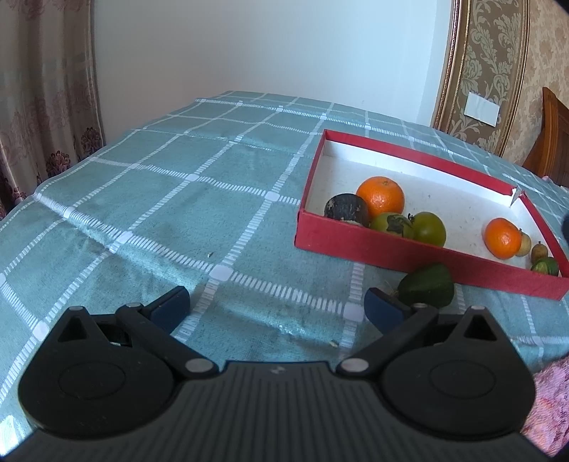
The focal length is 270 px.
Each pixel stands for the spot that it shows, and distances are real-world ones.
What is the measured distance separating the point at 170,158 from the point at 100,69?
0.811 metres

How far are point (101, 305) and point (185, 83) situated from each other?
844mm

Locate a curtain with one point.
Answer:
(43, 107)

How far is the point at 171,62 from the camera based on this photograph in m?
0.713

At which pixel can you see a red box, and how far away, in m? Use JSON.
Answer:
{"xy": [391, 251], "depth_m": 0.168}

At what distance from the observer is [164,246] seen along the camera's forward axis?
7.30 inches

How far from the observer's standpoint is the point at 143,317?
0.272 ft

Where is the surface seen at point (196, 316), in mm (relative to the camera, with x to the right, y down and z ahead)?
(-47, 53, 143)

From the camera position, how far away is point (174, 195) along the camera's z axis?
23.9 cm

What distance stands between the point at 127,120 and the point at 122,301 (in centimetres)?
93.7

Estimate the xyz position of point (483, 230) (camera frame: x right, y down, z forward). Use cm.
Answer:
(23.2, 0.6, 23.4)

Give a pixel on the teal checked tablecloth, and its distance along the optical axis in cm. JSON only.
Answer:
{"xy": [178, 199], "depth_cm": 23.5}

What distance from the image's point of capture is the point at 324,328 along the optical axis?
0.144 meters

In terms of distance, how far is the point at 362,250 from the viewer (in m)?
0.176

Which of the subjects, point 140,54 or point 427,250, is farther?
point 140,54

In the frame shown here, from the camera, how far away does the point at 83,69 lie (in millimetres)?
639

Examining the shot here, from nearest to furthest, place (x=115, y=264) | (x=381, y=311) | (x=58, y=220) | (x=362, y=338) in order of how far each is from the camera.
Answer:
(x=381, y=311) < (x=362, y=338) < (x=115, y=264) < (x=58, y=220)

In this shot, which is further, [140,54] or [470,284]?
[140,54]

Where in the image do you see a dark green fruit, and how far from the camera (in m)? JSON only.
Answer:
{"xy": [427, 286], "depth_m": 0.146}

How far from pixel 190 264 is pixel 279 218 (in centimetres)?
8.6

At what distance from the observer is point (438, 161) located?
29.5 centimetres
